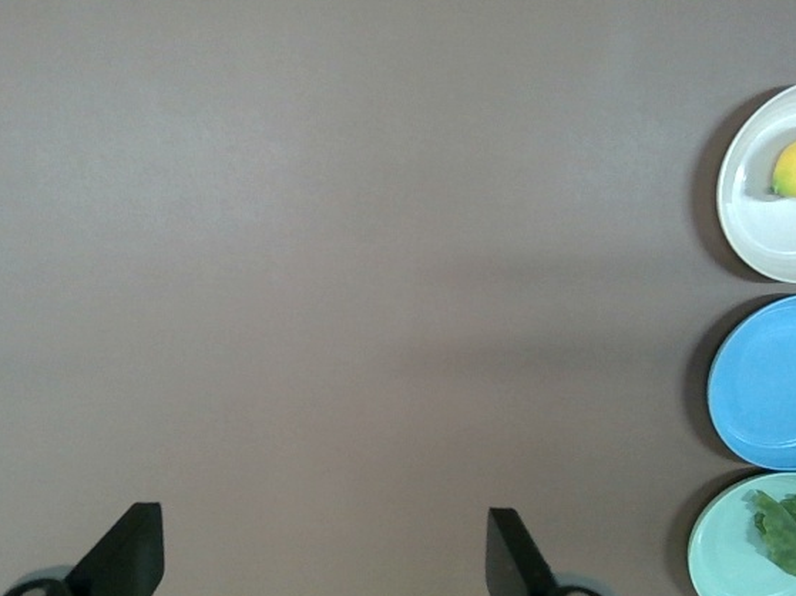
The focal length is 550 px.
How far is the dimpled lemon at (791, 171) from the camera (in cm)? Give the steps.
Real size ≈ 5.1 cm
Opposite edges: (791, 142), (791, 197)
Apparent size = 197 − 142 = 55 px
Distance from the camera = focal length × real size / apparent size = 550 × 5.1 / 55 = 51.0 cm
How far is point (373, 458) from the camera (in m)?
0.622
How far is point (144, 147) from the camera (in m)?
0.552
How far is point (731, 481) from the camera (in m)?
0.631
